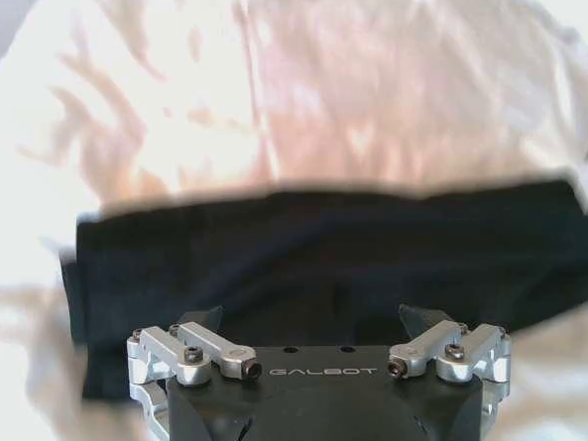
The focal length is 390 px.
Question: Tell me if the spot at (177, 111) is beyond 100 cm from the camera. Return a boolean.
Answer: false

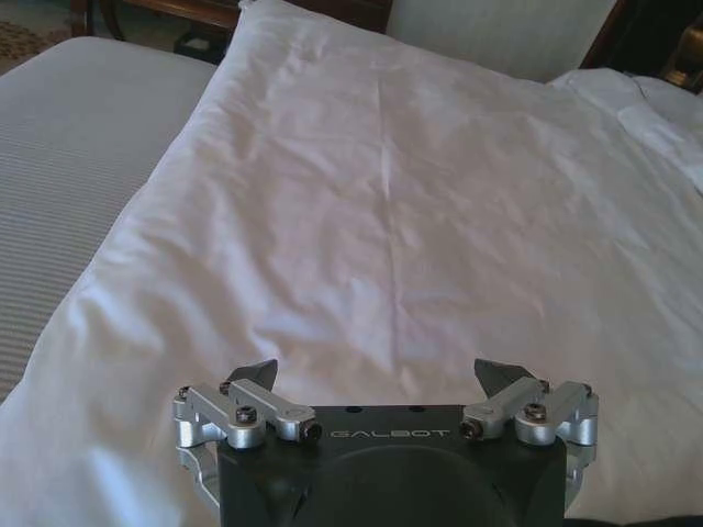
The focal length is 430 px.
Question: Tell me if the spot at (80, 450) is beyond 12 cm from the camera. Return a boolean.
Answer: true

